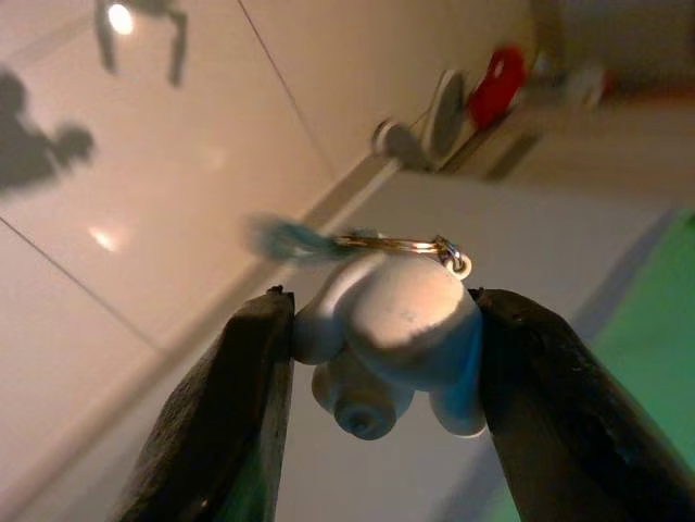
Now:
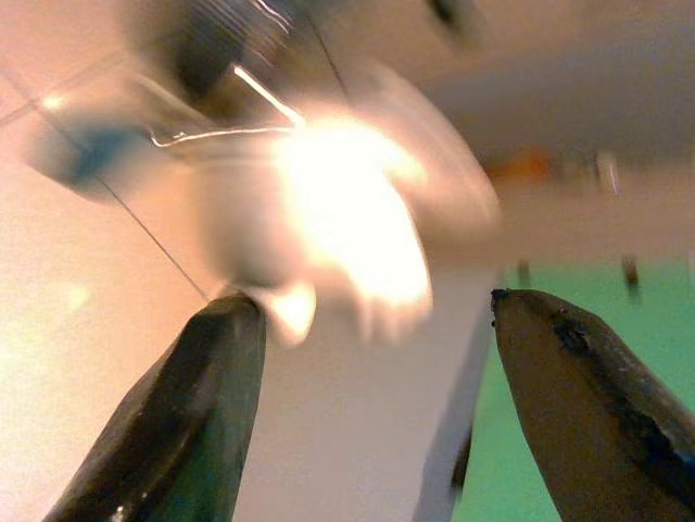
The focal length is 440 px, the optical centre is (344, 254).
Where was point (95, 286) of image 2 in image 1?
[238, 143]
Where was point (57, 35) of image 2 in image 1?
out of view
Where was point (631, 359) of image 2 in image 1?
on the gripper
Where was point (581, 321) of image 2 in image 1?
on the gripper
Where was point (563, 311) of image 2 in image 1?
on the gripper
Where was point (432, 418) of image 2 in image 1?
hidden
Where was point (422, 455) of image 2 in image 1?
hidden
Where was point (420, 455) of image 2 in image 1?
hidden
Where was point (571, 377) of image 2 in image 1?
on the gripper
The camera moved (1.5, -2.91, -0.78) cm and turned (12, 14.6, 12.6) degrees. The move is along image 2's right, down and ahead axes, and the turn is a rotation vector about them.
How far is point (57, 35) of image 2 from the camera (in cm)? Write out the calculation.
In image 1: out of view, so can't triangulate
Estimated depth ≈ 81.6 cm
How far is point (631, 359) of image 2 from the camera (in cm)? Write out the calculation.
In image 1: it moves with the camera, so can't triangulate
Estimated depth ≈ 6.8 cm
